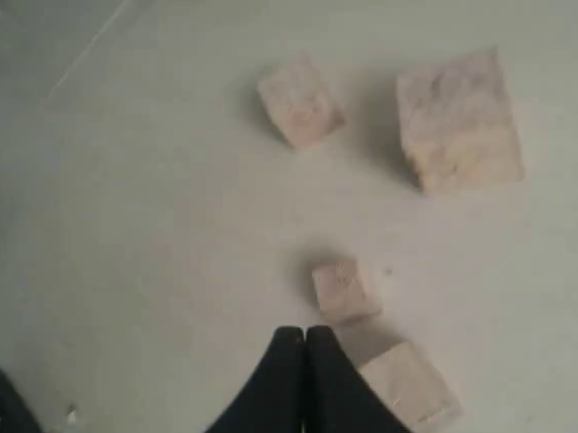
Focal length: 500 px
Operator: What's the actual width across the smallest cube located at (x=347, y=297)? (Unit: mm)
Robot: Approx. 43 millimeters
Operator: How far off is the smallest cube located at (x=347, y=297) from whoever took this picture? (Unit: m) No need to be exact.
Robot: Approx. 0.38 meters
